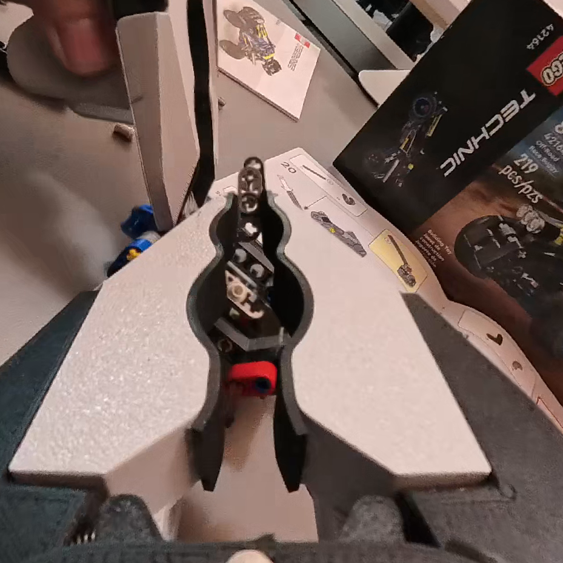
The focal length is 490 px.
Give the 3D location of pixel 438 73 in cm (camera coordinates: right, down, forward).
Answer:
(8.4, -11.5, 26.3)

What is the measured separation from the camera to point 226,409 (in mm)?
178

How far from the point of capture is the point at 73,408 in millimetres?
72

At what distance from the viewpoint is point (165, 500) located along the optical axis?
0.08 metres

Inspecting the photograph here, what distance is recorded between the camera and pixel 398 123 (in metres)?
0.29

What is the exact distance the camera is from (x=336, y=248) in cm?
10.8

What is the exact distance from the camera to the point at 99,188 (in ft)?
0.67

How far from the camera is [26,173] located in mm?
187

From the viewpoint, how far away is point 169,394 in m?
0.07

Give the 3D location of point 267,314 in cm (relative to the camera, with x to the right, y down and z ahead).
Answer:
(-0.6, 1.0, 16.4)

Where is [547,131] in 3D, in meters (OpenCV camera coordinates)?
(0.130, -0.075, 0.245)

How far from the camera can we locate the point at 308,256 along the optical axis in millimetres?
105
